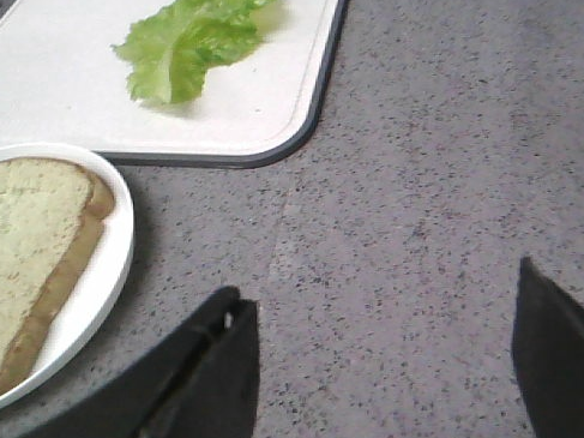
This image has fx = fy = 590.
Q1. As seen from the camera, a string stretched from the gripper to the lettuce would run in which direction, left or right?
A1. left

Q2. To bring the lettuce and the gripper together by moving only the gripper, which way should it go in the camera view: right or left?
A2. left

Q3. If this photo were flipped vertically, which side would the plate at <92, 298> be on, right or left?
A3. left

